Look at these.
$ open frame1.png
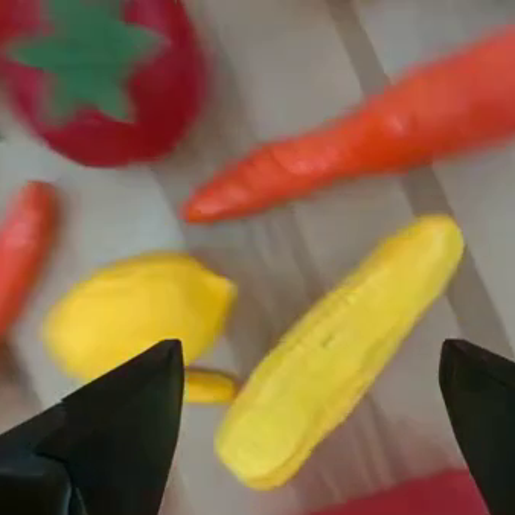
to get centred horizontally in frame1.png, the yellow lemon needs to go right.
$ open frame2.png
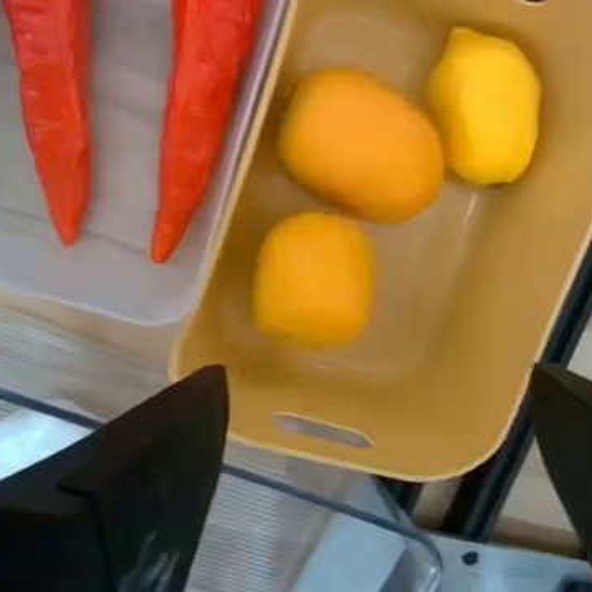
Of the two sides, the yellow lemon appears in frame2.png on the right.
